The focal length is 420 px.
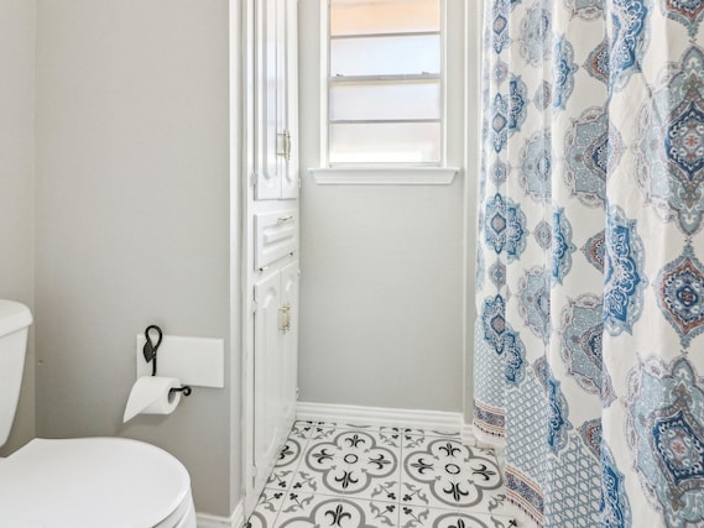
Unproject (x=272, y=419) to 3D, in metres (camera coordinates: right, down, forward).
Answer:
(-0.31, 0.60, 1.62)

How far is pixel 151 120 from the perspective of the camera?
126 centimetres

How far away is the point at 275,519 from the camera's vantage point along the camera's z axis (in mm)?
1400

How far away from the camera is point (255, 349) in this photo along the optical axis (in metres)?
1.40

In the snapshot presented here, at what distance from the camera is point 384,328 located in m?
2.02

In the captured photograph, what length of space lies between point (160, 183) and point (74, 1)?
609 mm

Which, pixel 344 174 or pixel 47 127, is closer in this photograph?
pixel 47 127

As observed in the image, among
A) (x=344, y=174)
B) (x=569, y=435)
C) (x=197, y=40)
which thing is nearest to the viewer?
(x=569, y=435)

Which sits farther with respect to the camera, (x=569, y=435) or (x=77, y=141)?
(x=77, y=141)

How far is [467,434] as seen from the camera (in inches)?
74.0

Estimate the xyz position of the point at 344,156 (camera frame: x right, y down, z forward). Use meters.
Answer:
(-0.04, -0.54, 2.09)

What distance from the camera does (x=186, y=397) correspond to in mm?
1291

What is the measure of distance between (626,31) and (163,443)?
149 cm

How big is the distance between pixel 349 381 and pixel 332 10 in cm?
183

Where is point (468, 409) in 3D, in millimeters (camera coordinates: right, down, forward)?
(528, 663, 1895)

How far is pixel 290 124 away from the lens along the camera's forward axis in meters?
1.79

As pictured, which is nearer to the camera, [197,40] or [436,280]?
[197,40]

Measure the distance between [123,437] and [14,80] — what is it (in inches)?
44.3

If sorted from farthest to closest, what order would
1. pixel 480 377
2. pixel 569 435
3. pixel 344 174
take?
pixel 344 174 → pixel 480 377 → pixel 569 435

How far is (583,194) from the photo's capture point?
67cm

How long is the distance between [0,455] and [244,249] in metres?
0.97

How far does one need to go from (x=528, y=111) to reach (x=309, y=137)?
1.19 meters

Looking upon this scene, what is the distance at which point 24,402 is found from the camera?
53.0 inches
